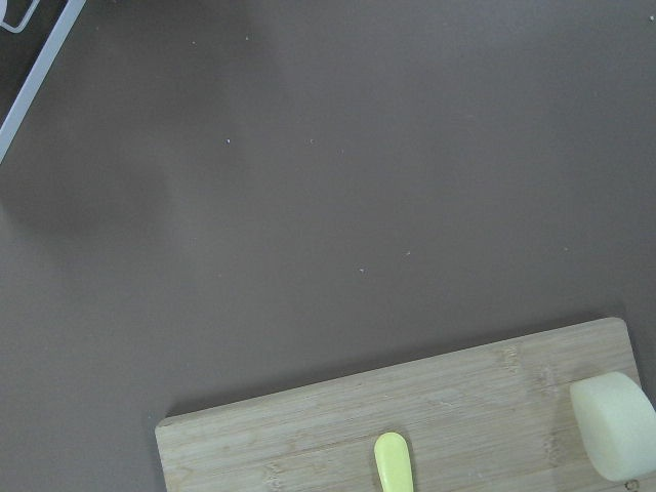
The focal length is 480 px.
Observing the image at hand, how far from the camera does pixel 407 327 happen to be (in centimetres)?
33.8

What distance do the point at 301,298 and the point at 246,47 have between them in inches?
7.39

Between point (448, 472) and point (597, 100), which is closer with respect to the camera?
point (448, 472)

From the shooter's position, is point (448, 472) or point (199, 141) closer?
point (448, 472)

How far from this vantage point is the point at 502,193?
346 mm

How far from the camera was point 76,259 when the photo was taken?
337 millimetres

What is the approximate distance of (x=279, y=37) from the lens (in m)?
0.349

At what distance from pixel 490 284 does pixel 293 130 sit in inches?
7.09

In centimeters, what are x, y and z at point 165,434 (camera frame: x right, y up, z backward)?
(-10.8, -12.4, -31.6)

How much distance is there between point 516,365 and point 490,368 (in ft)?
0.058

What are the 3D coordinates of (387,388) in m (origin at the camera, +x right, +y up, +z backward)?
(0.040, -0.095, -0.319)

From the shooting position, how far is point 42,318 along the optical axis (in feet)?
1.095

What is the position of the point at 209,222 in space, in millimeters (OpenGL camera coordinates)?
(-85, 18, -340)

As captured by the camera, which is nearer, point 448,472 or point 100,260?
point 448,472

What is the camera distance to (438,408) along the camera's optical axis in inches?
12.53

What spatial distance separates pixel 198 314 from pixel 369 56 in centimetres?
22.4

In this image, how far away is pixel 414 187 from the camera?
13.57 inches

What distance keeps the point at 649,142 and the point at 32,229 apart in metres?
0.452

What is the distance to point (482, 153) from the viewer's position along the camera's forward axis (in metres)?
0.347

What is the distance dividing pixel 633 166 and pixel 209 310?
326mm

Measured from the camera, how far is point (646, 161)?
349 millimetres
